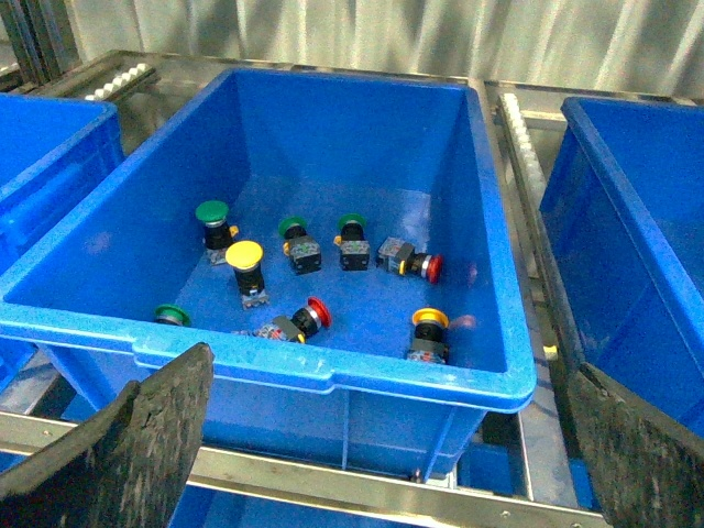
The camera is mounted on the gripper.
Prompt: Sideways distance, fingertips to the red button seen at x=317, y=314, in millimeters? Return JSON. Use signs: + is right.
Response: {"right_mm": -44}

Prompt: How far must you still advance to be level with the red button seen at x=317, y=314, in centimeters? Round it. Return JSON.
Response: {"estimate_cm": 30}

